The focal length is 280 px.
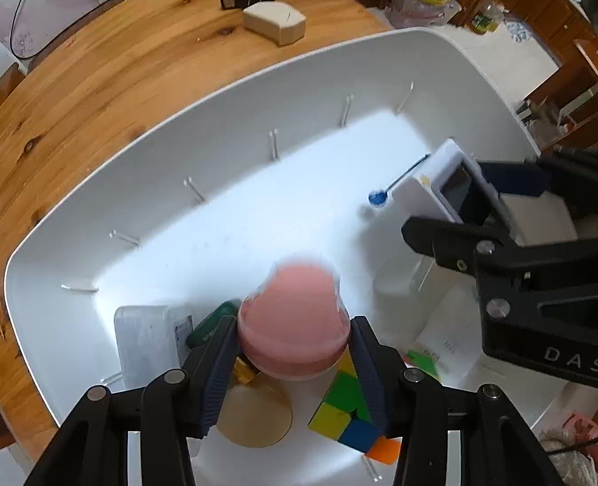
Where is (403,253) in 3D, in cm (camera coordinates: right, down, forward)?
(7.2, 0.7, 17.9)

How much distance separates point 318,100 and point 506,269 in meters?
0.14

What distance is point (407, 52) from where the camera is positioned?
0.444ft

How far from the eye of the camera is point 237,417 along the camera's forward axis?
0.14 metres

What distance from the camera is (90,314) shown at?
147 millimetres

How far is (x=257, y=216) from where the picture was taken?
17.7cm

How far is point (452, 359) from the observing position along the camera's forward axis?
0.14 meters

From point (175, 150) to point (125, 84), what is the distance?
0.17m

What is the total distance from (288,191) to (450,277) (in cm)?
13.2

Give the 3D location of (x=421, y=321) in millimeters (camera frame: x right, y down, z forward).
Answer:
(86, 54, 173)

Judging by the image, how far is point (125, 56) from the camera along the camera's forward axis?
0.20 metres

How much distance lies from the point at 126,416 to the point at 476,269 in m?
0.12

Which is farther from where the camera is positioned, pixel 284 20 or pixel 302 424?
pixel 284 20

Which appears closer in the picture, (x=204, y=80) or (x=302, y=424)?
(x=302, y=424)

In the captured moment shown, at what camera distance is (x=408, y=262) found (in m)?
0.18

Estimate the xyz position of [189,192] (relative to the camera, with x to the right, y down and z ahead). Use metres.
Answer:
(-0.069, -0.032, 0.161)

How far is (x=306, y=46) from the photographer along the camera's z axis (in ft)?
0.68

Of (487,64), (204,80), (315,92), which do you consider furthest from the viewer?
(487,64)

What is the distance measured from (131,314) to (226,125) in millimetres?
106

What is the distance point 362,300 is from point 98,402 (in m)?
0.16

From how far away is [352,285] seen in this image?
17.4 centimetres

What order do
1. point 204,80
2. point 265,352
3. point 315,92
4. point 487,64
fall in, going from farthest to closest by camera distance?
point 487,64
point 204,80
point 315,92
point 265,352

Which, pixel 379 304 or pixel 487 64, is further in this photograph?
pixel 487 64
